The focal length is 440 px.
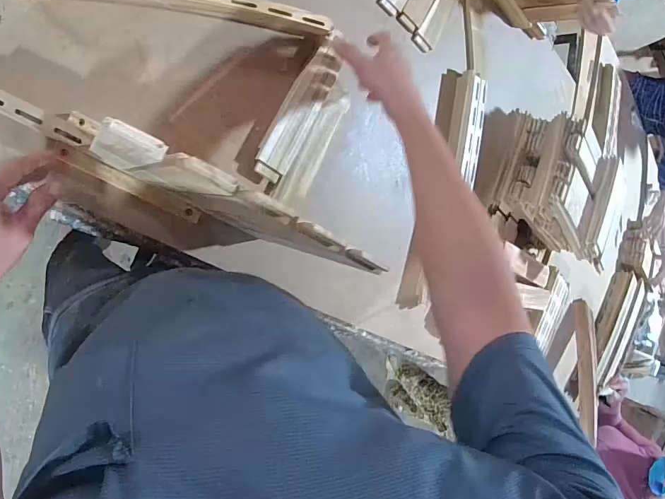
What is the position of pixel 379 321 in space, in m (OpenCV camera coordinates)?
(0.083, 0.124, 0.745)

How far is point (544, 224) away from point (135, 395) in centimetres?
82.2

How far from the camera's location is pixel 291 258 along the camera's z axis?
63.7 cm

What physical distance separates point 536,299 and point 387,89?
647 millimetres

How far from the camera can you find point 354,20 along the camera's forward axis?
625 mm

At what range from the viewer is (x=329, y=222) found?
0.666 m

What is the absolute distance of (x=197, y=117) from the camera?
520mm

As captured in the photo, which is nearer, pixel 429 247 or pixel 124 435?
pixel 124 435

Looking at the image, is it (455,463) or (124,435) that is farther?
(455,463)

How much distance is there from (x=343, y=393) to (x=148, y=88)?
0.420 m

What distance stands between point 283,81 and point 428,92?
299mm

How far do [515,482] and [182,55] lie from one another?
1.842ft

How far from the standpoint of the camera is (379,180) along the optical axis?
0.676m

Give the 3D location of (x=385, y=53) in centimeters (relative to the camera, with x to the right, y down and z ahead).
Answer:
(7.3, -23.9, 49.7)

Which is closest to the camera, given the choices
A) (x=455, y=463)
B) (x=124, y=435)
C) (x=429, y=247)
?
(x=124, y=435)

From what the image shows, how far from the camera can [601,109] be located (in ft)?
3.592

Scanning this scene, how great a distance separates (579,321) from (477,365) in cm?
99.1

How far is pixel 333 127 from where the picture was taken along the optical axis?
0.614 metres

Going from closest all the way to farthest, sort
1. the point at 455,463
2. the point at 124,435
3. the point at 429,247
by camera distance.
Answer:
1. the point at 124,435
2. the point at 455,463
3. the point at 429,247

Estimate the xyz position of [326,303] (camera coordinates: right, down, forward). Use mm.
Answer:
(-9, 84, 680)

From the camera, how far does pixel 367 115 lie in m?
0.648

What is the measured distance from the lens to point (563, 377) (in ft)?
3.986
